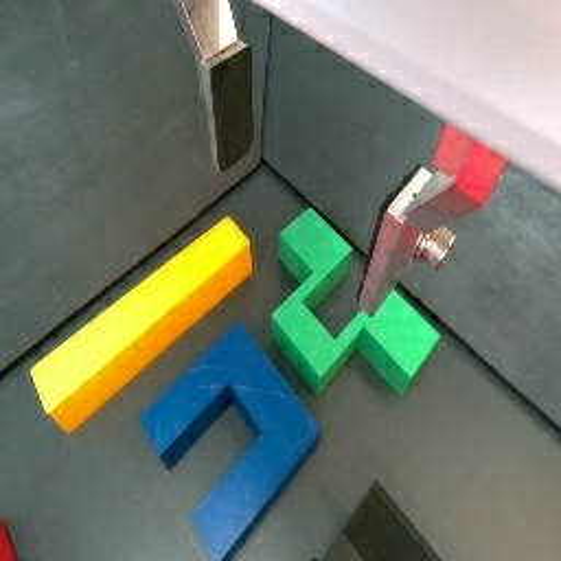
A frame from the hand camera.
Q: depth of the green block at (316, 347)
Give it in centimetres.
A: 29.1
Q: depth of pixel (259, 84)
Give it in centimetres.
A: 42.9
Q: depth of pixel (507, 487)
Give it in centimetres.
A: 26.9
Q: depth of pixel (340, 213)
Give it in centimetres.
A: 38.7
Q: depth of pixel (165, 145)
Give it in centimetres.
A: 37.0
Q: depth of pixel (66, 237)
Give it in centimetres.
A: 32.5
Q: Is pixel (73, 268) less than 60 centimetres out from the lens? (yes/no)
A: yes
